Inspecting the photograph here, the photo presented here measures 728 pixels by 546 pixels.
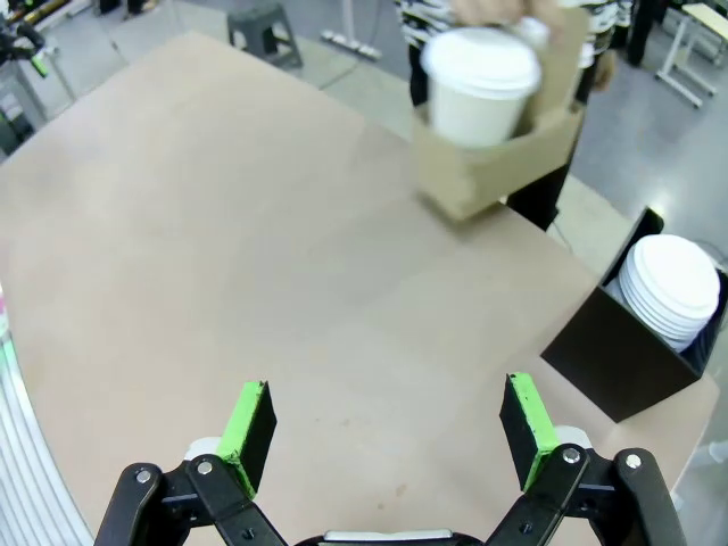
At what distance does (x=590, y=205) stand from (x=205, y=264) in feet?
5.077

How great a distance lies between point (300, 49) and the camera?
221.1 centimetres

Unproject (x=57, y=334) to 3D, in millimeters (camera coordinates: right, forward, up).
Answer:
(-399, 431, -69)

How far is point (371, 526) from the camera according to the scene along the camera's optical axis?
317 mm

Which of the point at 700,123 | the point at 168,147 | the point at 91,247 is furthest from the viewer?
the point at 700,123

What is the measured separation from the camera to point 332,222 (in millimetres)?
479

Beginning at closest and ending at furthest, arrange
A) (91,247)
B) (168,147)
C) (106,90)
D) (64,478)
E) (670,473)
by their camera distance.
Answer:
(670,473) < (64,478) < (91,247) < (168,147) < (106,90)

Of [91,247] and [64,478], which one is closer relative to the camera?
[64,478]

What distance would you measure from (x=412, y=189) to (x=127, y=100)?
0.618m

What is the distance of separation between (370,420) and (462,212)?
0.226 m

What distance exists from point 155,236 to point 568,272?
50.8cm

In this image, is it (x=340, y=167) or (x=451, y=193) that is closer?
(x=451, y=193)

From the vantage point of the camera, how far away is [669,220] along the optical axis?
1438 millimetres

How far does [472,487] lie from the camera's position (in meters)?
0.326

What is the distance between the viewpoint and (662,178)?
1556 mm

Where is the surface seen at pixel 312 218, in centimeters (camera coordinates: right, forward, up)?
(-6.2, 48.5, 7.4)

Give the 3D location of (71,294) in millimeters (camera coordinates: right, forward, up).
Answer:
(-395, 461, -16)

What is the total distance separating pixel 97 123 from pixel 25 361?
19.25 inches

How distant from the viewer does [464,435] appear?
1.151ft

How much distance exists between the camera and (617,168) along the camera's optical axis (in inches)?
62.69

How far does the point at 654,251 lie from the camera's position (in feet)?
0.882

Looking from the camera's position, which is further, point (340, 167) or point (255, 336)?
point (340, 167)

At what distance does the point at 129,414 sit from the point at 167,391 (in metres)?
0.055
